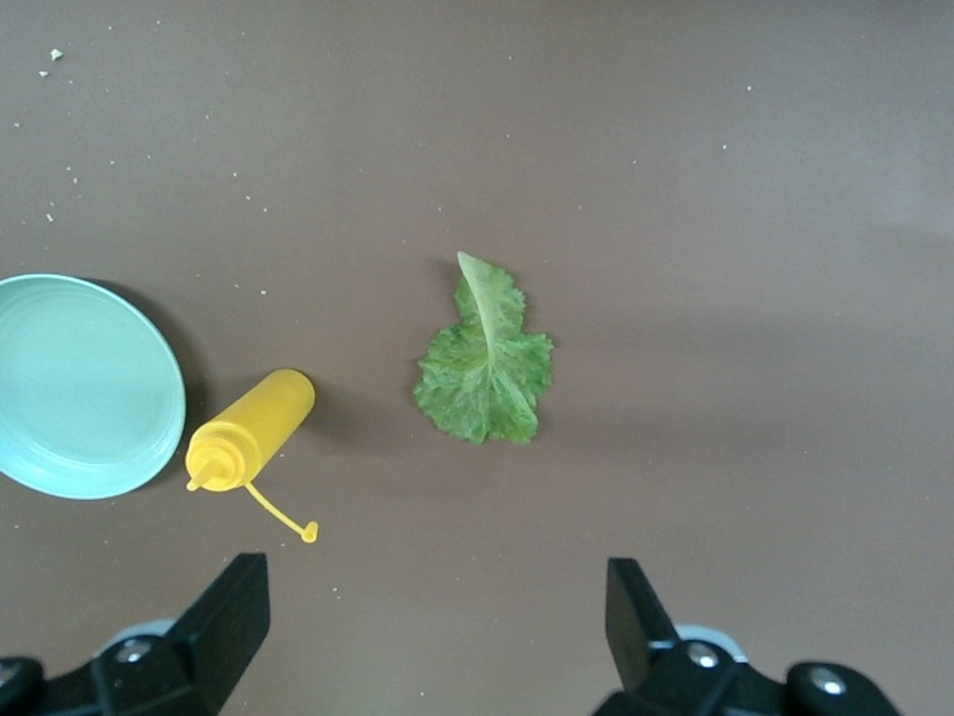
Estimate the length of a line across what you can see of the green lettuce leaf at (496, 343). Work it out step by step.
True span ≈ 13.9 cm
Edges: (463, 437), (517, 288)
Span in pixels = √((517 − 463)² + (437 − 288)²) = 158 px
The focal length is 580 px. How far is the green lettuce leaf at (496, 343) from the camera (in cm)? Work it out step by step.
Distance from the camera = focal length × true span / span in pixels = 580 × 13.9 / 158 = 51.0 cm
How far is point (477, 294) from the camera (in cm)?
45.7
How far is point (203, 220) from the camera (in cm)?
46.8
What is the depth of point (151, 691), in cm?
9.5
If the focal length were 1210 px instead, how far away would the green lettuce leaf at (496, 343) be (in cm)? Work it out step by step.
Distance from the camera = focal length × true span / span in pixels = 1210 × 13.9 / 158 = 106.4 cm
